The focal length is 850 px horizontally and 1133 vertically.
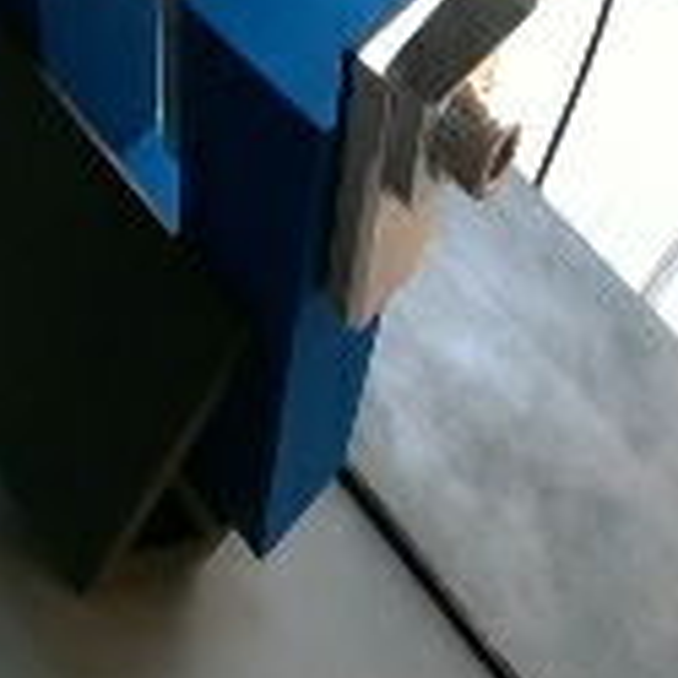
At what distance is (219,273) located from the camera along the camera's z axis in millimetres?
146

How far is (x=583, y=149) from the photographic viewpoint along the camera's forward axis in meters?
0.57

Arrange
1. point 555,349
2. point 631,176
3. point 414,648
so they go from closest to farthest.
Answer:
point 414,648 < point 555,349 < point 631,176

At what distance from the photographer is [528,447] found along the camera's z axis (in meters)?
0.41

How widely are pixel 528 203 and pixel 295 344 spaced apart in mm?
371

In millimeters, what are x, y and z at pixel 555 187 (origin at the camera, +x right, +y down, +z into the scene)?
(139, -74, 575)

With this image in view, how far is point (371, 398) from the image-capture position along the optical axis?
0.40 metres

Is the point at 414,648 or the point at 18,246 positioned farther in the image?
the point at 414,648

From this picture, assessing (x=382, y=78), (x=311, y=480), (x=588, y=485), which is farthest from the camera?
(x=588, y=485)

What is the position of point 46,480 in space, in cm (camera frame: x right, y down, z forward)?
(-5.5, 2.0, 15.4)

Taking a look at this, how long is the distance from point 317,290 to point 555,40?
49.4 cm

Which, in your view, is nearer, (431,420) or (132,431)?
(132,431)

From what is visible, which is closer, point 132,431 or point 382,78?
point 382,78

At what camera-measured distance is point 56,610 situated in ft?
0.46

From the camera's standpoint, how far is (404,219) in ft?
0.42

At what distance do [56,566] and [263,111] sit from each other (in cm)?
7.5

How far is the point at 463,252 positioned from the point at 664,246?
0.497 ft

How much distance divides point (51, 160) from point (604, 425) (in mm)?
333

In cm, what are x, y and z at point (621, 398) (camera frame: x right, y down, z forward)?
(13.9, 2.2, 44.1)

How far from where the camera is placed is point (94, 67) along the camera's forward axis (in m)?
0.17

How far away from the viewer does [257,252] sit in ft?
0.44

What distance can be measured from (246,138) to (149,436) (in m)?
0.05

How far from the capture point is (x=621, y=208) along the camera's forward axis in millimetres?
550
